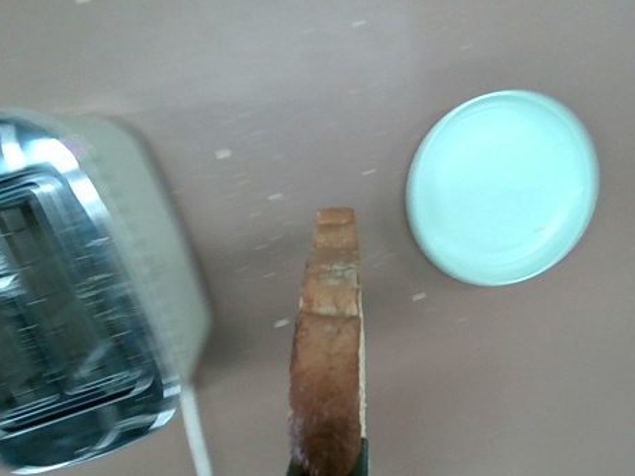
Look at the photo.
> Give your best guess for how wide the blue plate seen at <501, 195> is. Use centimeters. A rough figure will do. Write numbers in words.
Twenty centimetres.
